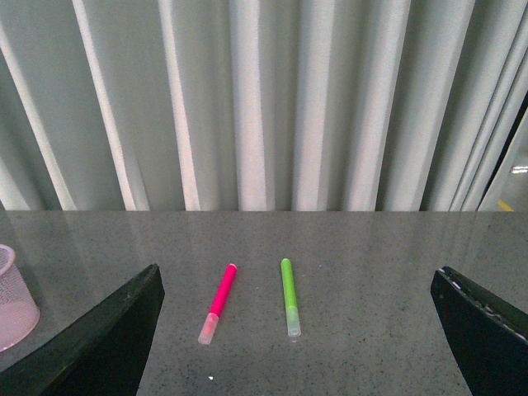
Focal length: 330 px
To point right at the green marker, the image-frame shift for the gripper is down.
To center the pink pen on the tool axis, the gripper moves 0.075 metres left and 0.265 metres down.
The z-distance from the camera to the pink pen is 0.410 metres.
Compared with the jaws, the green marker is off to the right.
Moving straight along its axis, the tool tip reaches the level of the green marker after 0.238 metres.
